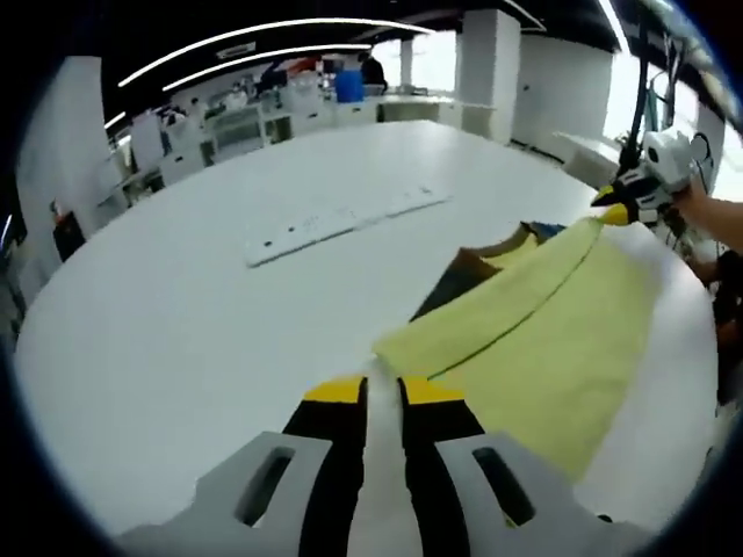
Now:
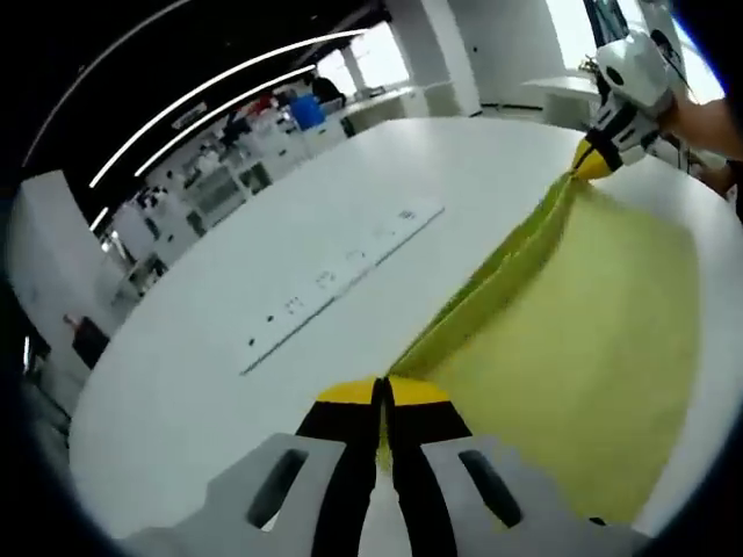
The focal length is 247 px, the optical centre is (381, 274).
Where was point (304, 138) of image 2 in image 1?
[337, 109]
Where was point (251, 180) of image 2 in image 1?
[272, 131]
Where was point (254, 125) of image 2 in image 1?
[291, 82]
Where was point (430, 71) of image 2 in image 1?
[476, 91]
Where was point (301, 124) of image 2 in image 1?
[338, 96]
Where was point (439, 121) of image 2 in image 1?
[468, 136]
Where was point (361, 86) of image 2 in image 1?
[407, 81]
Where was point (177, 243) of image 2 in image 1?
[183, 165]
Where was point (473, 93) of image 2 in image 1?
[507, 125]
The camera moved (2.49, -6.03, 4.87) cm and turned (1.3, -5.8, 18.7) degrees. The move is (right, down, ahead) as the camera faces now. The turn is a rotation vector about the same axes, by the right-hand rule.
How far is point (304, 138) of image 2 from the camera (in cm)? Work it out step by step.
In image 1: (337, 109)
Lens distortion: too large to triangulate
Depth ≈ 178.8 cm
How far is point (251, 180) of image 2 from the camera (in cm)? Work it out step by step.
In image 1: (272, 131)
Lens distortion: too large to triangulate
Depth ≈ 183.1 cm
